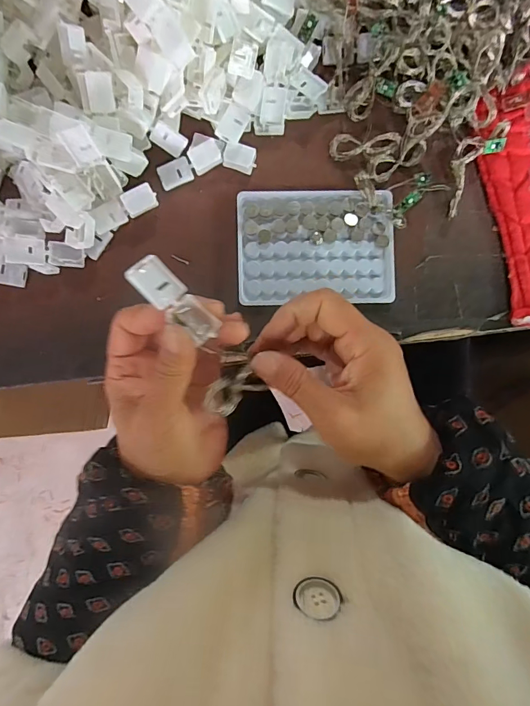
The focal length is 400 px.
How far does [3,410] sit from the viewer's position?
831mm

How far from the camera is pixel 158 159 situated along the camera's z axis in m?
0.334

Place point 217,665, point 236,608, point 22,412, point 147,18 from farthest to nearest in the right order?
point 22,412, point 147,18, point 236,608, point 217,665

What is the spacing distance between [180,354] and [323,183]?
0.211 m

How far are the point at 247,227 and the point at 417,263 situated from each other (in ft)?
0.485

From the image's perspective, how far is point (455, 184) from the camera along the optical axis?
0.341 meters

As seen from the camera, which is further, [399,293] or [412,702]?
[399,293]

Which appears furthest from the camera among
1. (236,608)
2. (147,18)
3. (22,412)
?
(22,412)

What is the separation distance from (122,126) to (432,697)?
0.388 m

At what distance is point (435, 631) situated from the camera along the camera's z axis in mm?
176

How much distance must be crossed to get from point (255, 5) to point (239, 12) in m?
0.015

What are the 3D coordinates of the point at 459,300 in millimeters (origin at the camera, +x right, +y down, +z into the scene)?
(168, -45, 347)

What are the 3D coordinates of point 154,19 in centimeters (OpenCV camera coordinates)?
(-7.6, -22.9, 27.7)

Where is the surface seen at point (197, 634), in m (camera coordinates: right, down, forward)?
(-0.033, 0.139, 0.198)

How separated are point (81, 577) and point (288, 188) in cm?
32.8

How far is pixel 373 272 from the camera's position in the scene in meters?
0.342

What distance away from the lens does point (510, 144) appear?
0.340 meters

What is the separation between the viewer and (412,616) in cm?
18.5

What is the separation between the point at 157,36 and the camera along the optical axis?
0.282 m

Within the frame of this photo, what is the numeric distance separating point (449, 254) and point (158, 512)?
0.305m

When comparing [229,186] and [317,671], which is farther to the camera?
[229,186]

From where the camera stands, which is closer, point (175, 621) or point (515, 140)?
point (175, 621)

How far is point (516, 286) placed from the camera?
1.122 ft
